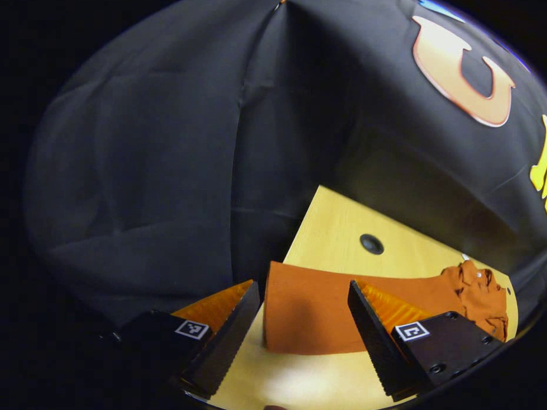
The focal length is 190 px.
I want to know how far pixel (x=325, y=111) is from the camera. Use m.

0.30 m

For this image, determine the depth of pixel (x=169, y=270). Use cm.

41 cm

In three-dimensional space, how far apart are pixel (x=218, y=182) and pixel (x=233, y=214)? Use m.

0.12 m

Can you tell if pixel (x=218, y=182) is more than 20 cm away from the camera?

yes

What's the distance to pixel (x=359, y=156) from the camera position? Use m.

0.34 m

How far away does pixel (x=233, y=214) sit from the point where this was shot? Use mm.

467 mm

